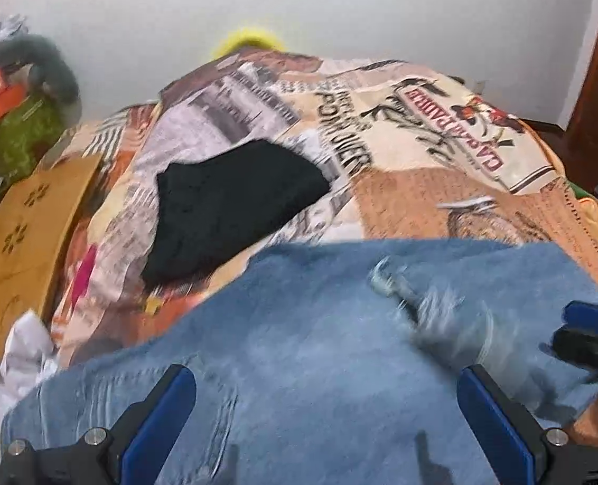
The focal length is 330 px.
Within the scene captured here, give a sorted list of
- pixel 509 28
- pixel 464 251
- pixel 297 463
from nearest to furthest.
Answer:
1. pixel 297 463
2. pixel 464 251
3. pixel 509 28

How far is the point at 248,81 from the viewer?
0.629 metres

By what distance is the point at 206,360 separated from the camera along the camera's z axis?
0.239 meters

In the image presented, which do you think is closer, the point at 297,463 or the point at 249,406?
the point at 297,463

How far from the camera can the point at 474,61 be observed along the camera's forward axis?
1437 mm

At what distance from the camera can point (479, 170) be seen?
44.5 cm

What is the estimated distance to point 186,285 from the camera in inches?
14.73

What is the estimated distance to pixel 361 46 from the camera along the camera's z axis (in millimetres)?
1360

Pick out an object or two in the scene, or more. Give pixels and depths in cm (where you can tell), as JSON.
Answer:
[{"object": "wooden board", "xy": [18, 248]}, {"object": "printed bedspread", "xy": [430, 190], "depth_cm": 38.0}, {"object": "black folded garment", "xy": [229, 206], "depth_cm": 43.3}]

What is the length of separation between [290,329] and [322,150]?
0.323 m

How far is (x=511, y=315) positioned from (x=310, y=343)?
0.154 m

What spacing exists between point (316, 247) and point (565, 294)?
0.243 metres

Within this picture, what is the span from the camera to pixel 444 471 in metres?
0.130

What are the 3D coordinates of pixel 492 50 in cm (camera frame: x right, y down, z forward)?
(105.7, -114.4, 137.6)

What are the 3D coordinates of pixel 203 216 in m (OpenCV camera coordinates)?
(-0.127, -0.037, 0.419)

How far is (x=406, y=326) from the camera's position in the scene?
21.2 centimetres

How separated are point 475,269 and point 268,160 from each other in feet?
1.116

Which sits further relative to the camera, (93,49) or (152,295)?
(93,49)
